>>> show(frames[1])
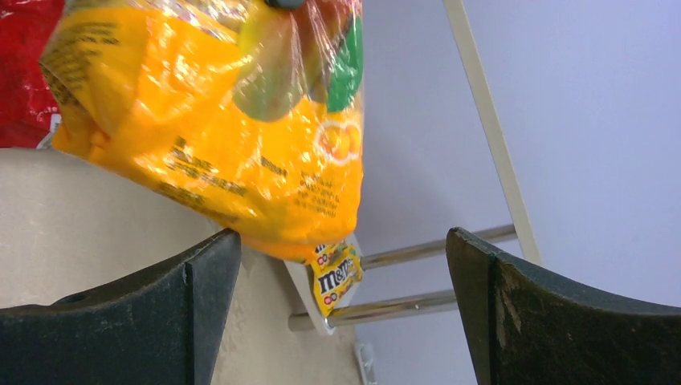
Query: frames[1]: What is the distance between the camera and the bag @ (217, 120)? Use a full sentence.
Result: In camera coordinates, the bag @ (217, 120) has a depth of 4.9 inches.
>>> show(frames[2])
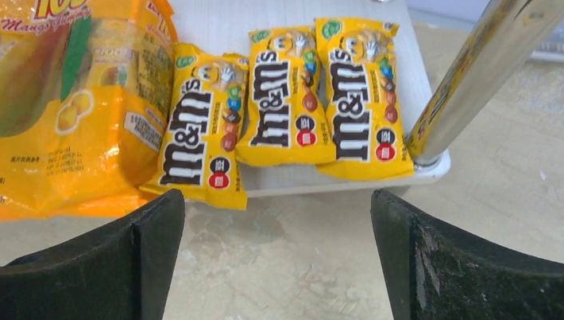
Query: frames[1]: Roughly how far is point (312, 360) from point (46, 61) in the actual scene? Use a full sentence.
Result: The distance from point (312, 360) to point (46, 61) is 20.6 inches.
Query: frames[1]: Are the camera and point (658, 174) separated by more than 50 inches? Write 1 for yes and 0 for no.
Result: 0
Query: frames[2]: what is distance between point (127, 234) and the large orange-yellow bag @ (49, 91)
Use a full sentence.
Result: Between point (127, 234) and the large orange-yellow bag @ (49, 91), the distance is 6.8 inches.
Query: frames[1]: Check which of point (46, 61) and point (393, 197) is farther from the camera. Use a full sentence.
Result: Between point (46, 61) and point (393, 197), the greater distance from the camera belongs to point (393, 197).
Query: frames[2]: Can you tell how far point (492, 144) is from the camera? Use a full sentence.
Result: Point (492, 144) sits 12.3 inches from the camera.
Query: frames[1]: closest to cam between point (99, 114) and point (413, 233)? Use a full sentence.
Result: Between point (99, 114) and point (413, 233), the one more in the foreground is point (99, 114).
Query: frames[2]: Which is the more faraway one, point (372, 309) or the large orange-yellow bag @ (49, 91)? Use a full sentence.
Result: Out of point (372, 309) and the large orange-yellow bag @ (49, 91), the one further from the camera is point (372, 309).
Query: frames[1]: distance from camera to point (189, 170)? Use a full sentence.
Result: The camera is separated from point (189, 170) by 4.5 inches.
